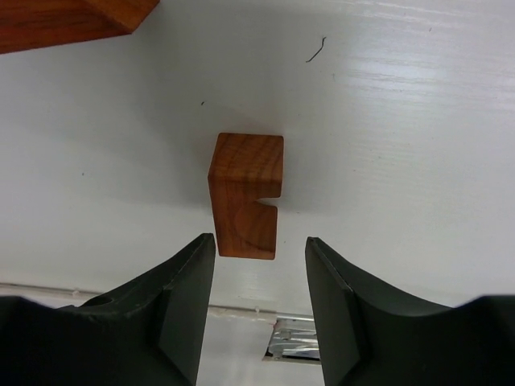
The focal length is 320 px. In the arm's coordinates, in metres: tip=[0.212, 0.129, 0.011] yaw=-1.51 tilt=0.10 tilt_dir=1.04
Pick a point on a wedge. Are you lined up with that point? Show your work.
Wedge: at (65, 19)
Where the gripper would land: (258, 233)
Gap right in the image ~ -0.049 m
Gap up in the image ~ 0.095 m
Image right, in the arm's axes = (cos(yaw), sin(yaw)) = (cos(-1.51), sin(-1.51)) = (0.061, -0.998)
Image up, in the arm's axes = (-sin(yaw), cos(yaw)) = (0.998, 0.061)
Move = gap right * image right + gap up * image up = -0.049 * (0.061, -0.998) + 0.095 * (0.998, 0.061) = (0.092, 0.055) m
Goal = tip + move = (0.212, 0.129) + (0.092, 0.055) = (0.304, 0.184) m
Distance to move = sqrt(0.092**2 + 0.055**2) = 0.107 m
Lined up (within 0.02 m)? 0.107 >= 0.02, so no
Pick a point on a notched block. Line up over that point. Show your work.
Notched block: at (245, 197)
Where the gripper would land: (258, 233)
Gap right in the image ~ -0.004 m
Gap up in the image ~ 0.027 m
Image right, in the arm's axes = (cos(yaw), sin(yaw)) = (cos(-1.51), sin(-1.51)) = (0.061, -0.998)
Image up, in the arm's axes = (-sin(yaw), cos(yaw)) = (0.998, 0.061)
Move = gap right * image right + gap up * image up = -0.004 * (0.061, -0.998) + 0.027 * (0.998, 0.061) = (0.027, 0.006) m
Goal = tip + move = (0.212, 0.129) + (0.027, 0.006) = (0.239, 0.135) m
Distance to move = sqrt(0.027**2 + 0.006**2) = 0.028 m
Lined up already (within 0.02 m)? 0.028 >= 0.02, so no
